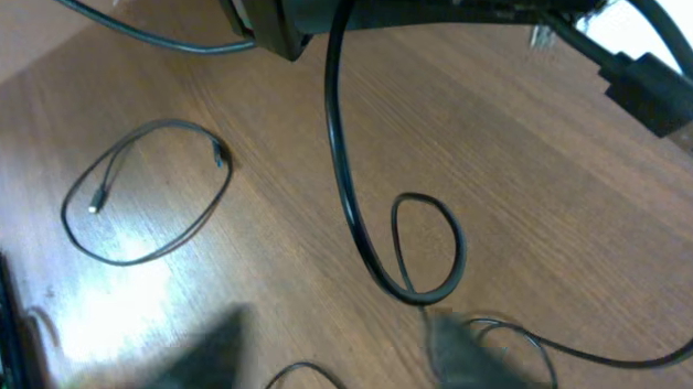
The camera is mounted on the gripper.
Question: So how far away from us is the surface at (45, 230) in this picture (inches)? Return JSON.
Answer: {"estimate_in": 18.5}

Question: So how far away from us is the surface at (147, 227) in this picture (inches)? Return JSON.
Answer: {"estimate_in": 17.3}

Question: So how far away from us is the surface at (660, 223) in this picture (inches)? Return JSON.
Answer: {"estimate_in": 13.1}

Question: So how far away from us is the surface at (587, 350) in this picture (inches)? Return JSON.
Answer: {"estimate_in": 11.8}

